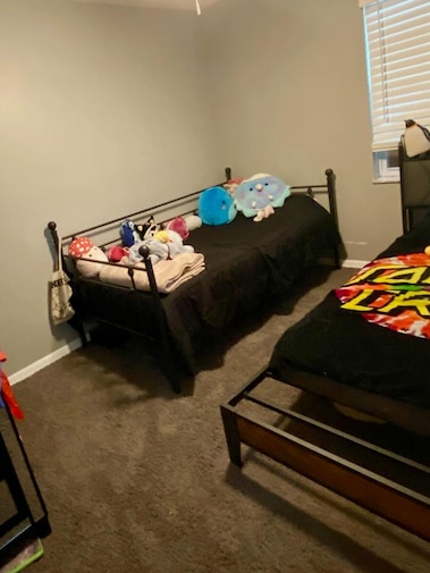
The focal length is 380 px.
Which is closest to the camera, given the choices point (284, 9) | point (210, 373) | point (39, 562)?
point (39, 562)

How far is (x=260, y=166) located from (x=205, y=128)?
0.66 meters

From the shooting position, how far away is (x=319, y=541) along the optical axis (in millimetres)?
1456

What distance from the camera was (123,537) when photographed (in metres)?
1.52

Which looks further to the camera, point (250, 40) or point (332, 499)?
point (250, 40)

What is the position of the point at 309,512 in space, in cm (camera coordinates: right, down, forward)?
(33, 81, 155)

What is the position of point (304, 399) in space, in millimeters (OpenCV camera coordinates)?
(418, 536, 1998)

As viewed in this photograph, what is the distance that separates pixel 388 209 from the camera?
3.09m

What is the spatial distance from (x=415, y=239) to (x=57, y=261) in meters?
2.34

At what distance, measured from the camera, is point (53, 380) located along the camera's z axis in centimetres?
248

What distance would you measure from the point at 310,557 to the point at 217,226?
241cm

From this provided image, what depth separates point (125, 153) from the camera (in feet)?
9.56

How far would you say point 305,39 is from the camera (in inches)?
114

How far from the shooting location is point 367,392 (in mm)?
1480

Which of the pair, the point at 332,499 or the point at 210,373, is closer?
the point at 332,499

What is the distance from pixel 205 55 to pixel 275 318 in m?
2.61

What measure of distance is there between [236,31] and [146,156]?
1.40 meters

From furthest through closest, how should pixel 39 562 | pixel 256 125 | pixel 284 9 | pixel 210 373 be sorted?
pixel 256 125 > pixel 284 9 > pixel 210 373 > pixel 39 562

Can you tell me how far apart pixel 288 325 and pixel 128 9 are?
2.73 meters

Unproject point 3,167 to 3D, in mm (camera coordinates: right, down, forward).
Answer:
(-1391, -790, 2226)

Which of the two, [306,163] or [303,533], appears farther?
[306,163]

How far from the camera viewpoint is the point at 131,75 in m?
2.84

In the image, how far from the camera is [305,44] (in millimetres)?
2907
